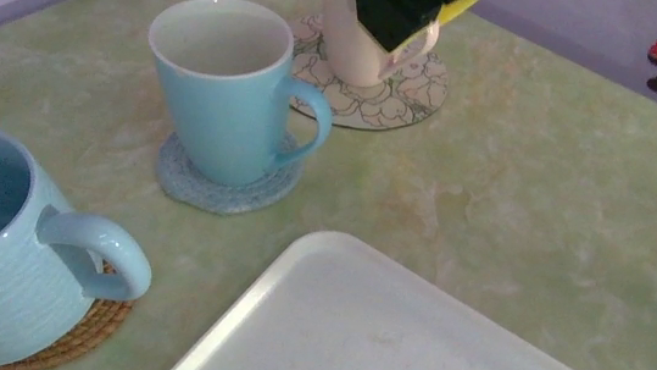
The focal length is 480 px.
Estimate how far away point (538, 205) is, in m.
0.39
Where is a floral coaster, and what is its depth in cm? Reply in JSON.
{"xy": [339, 100], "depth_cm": 43.1}
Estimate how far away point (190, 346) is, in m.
0.28
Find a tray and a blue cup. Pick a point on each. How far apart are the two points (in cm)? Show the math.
Tray: pixel (376, 369), depth: about 28.9 cm
Blue cup: pixel (229, 100), depth: about 27.2 cm
Difference across the image: about 17.8 cm
Depth difference = 28.9 - 27.2 = 1.7 cm
Distance = sqrt(difference across the image^2 + depth difference^2) = sqrt(17.8^2 + 1.7^2) = 17.9 cm
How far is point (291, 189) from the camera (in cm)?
36.2
